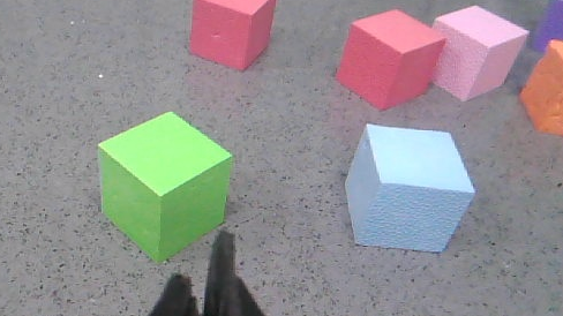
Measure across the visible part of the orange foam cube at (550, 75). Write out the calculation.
True span ≈ 8.0 cm
Endpoints: (550, 40), (550, 132)
Span in pixels = 132 − 40 = 92 px
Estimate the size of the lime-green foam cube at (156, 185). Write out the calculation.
True span ≈ 8.8 cm
Endpoints: (108, 217), (218, 145)
Span in pixels = √((218 − 108)² + (217 − 145)²) = 131 px
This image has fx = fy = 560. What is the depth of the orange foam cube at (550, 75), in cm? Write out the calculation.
Distance = focal length × true span / span in pixels = 560 × 8.0 / 92 = 48.7 cm
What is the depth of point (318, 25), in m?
0.625
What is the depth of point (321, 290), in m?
0.358
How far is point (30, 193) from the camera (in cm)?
39.7
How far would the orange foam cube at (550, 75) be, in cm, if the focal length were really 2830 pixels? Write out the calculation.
Distance = focal length × true span / span in pixels = 2830 × 8.0 / 92 = 246.1 cm
